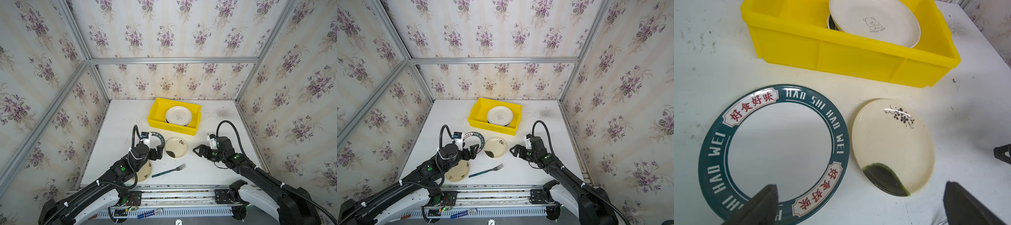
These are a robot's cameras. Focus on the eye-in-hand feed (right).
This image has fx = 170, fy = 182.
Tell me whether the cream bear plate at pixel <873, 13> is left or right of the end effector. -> right
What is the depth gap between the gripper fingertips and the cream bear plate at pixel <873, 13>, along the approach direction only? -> ~0.373 m
